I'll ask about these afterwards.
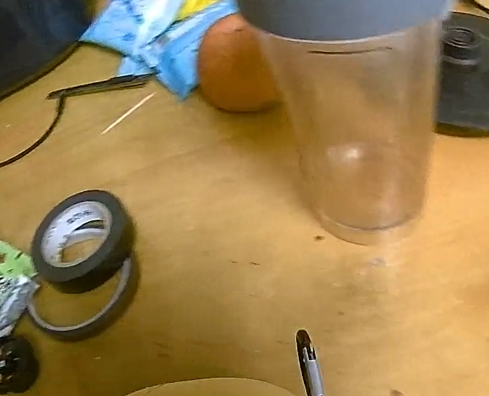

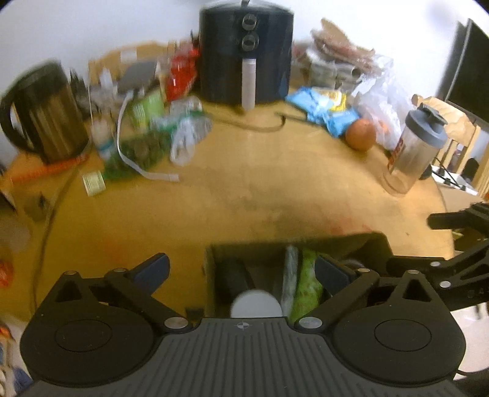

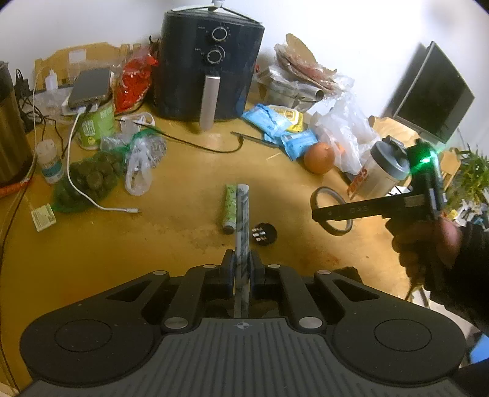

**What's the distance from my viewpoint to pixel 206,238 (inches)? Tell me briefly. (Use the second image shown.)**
About 10.9 in from the camera.

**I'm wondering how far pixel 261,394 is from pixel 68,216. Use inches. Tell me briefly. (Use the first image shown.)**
~7.6 in

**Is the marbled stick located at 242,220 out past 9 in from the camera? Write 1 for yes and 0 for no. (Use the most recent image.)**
0

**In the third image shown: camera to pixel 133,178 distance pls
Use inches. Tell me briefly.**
About 11.9 in from the camera.

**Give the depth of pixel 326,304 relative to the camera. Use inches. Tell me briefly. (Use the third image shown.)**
Around 2.8 in.

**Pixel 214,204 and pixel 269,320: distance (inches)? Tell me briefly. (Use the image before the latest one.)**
Somewhere around 10.3 in.

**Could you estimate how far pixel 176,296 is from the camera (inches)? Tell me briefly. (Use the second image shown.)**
8.7 in from the camera.

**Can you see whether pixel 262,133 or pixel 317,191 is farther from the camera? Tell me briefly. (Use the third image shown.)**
Pixel 262,133, I'd say.

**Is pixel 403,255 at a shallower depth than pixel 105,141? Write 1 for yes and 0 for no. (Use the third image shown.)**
1

